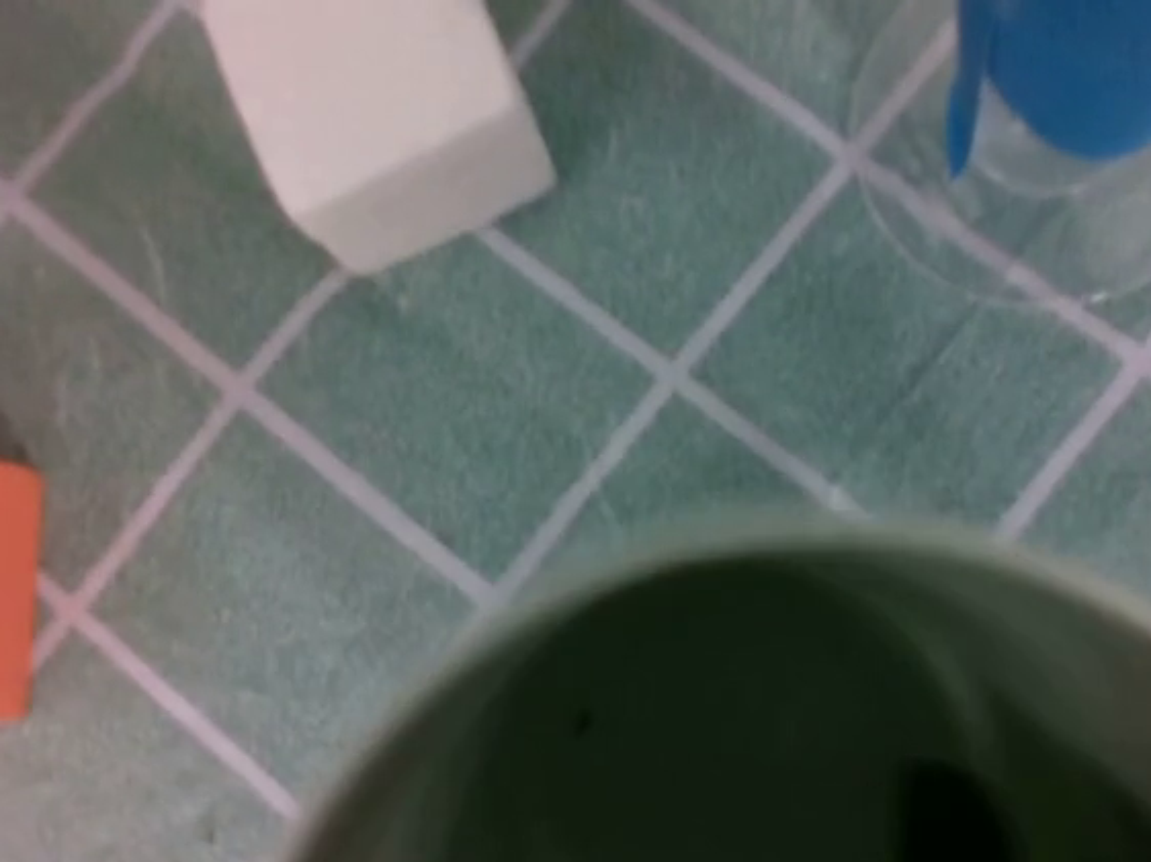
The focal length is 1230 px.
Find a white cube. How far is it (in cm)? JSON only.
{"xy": [379, 113], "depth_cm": 17.6}
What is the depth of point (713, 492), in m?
0.193
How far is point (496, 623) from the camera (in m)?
0.191
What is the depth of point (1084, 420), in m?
0.189
